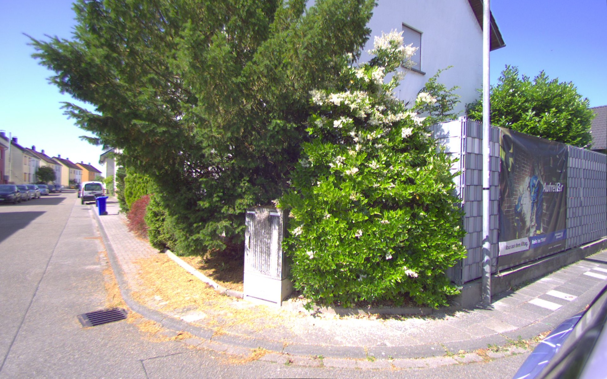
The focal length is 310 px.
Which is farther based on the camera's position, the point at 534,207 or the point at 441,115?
the point at 441,115

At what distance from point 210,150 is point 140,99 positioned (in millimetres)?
1472

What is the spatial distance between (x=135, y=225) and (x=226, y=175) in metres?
6.20

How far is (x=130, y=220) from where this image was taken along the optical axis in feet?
31.8

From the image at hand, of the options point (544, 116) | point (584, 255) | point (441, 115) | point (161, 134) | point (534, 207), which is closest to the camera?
point (161, 134)

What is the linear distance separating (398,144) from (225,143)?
2078 millimetres

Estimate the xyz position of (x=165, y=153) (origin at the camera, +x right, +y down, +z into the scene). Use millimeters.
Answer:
(-1813, -425, 4236)

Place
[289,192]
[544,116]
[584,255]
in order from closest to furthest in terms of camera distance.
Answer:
[289,192] < [584,255] < [544,116]

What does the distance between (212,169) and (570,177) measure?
694 cm

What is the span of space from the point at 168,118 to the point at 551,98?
12306 mm

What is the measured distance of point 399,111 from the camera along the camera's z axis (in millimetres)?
3989

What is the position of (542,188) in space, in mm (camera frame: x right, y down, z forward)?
(4156, 45, 5378)

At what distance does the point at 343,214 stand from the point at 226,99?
177 cm

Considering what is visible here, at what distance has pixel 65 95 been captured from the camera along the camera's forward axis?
141 inches

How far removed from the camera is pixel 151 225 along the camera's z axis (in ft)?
23.1

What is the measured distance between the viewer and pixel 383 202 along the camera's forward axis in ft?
12.4

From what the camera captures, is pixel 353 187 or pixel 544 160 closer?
pixel 353 187

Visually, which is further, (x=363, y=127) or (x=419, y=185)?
(x=363, y=127)

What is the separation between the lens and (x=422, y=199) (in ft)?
12.0

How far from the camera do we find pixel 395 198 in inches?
139

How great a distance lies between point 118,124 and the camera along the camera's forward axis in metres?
4.00

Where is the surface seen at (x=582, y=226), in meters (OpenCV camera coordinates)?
(6.06, 0.83, 6.72)

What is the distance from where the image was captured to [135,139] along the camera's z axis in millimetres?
4130
